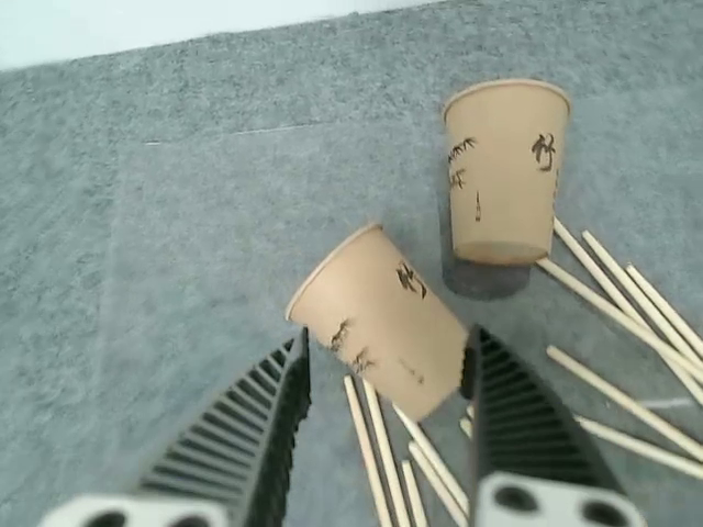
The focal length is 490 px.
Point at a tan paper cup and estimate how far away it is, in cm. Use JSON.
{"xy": [385, 323], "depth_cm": 23.0}
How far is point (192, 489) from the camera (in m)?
0.08
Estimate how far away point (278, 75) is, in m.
0.38
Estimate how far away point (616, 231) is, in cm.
31.1
